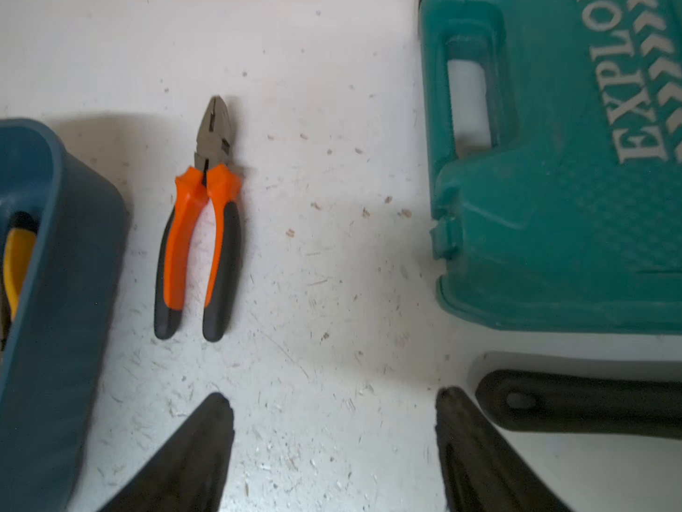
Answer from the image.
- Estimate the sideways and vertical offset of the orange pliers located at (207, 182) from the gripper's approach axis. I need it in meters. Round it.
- left 0.09 m; up 0.02 m
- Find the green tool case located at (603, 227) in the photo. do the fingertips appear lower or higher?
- lower
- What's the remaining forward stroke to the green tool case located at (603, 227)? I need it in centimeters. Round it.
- 6 cm
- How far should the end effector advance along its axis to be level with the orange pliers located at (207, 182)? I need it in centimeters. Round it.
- 14 cm
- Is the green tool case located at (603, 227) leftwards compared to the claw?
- no
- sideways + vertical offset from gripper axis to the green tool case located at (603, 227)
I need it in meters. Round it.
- right 0.11 m; up 0.03 m
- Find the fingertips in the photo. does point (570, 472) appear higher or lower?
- lower
